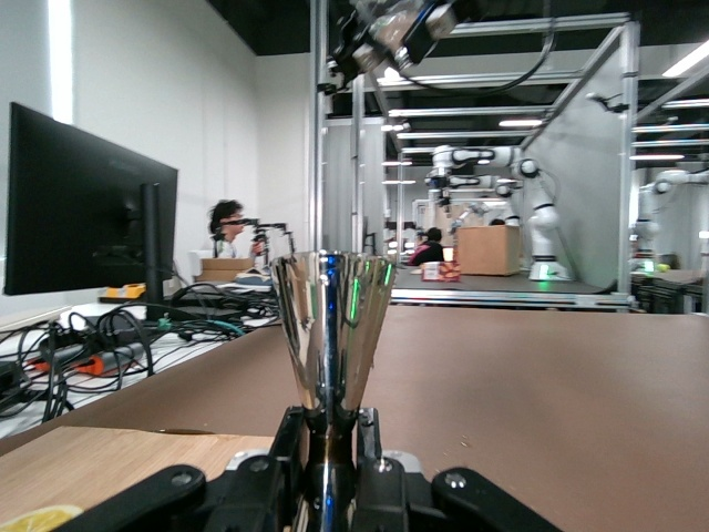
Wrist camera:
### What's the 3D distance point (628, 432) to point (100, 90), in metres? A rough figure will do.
3.49 metres.

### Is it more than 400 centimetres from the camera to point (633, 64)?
No.

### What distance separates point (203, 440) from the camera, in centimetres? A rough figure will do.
38 centimetres.

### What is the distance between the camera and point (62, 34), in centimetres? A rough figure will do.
258 centimetres.

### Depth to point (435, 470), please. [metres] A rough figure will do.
0.36 metres.

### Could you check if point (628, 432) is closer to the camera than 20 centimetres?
No.

